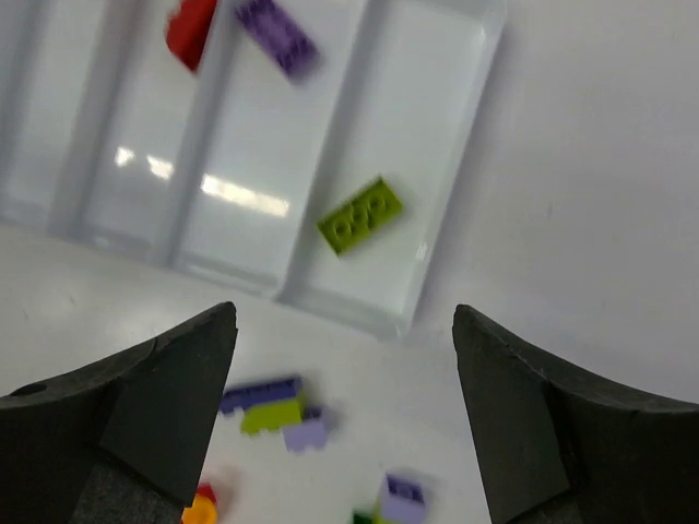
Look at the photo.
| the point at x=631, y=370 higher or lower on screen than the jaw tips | lower |
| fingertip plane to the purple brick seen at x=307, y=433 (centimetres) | 2.5 |
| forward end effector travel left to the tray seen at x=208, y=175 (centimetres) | 19.1 |
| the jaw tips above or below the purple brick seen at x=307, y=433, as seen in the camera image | above |
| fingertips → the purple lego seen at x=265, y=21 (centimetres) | 27.1 |
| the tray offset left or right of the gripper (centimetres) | left: 11.7 |
